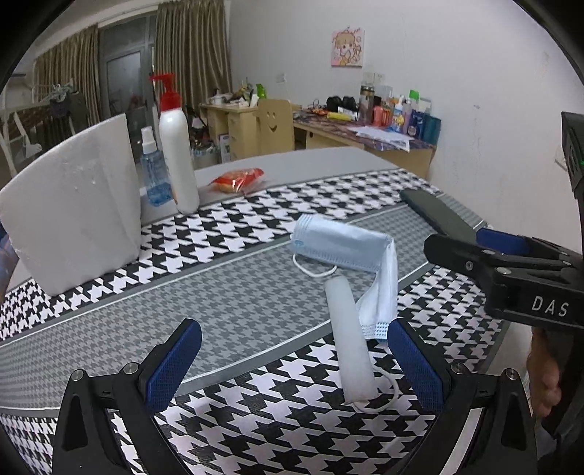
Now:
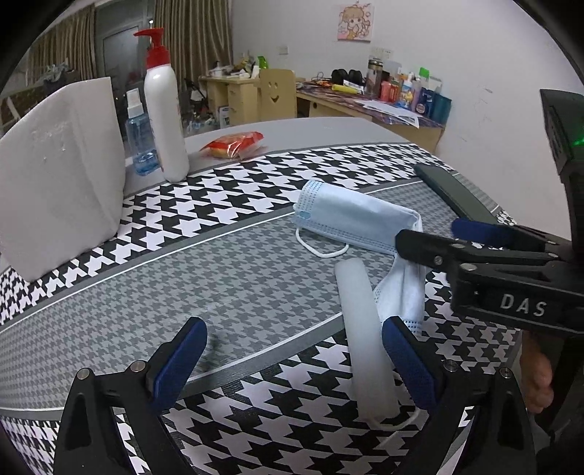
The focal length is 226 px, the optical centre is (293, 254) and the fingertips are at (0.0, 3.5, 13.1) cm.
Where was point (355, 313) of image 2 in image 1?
[341, 320]
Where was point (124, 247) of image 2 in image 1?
[146, 270]
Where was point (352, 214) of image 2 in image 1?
[338, 241]
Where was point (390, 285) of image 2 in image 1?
[369, 297]
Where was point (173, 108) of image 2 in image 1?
[186, 149]
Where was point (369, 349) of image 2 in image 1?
[353, 347]
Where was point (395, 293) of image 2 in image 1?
[372, 304]
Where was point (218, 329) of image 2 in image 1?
[231, 334]
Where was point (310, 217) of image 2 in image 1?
[303, 244]
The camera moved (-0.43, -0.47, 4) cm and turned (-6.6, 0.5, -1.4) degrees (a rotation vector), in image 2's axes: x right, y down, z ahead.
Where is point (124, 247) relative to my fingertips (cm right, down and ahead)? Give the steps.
Same point in image 1: (146, 270)
Lens distortion: too large to triangulate
Depth by eye ≈ 16.6 cm
Right of the camera ≈ -15.8 cm
Down from the camera ≈ -0.6 cm
Offset = (right, down, depth) − fingertips = (-15.8, -0.6, 16.6) − (0.0, 3.5, 13.1) = (-15.8, -4.1, 3.5) cm
Between the fingers? no
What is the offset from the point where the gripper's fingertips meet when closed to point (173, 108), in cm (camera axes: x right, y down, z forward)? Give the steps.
Same point in image 1: (186, 149)
Lens distortion: too large to triangulate
Depth by eye ≈ 17.6 cm
Right of the camera ≈ -12.7 cm
Down from the camera ≈ -15.5 cm
Offset = (right, down, depth) − fingertips = (-12.7, -15.5, 17.6) − (0.0, 3.5, 13.1) = (-12.7, -19.0, 4.5) cm
Between the fingers? no
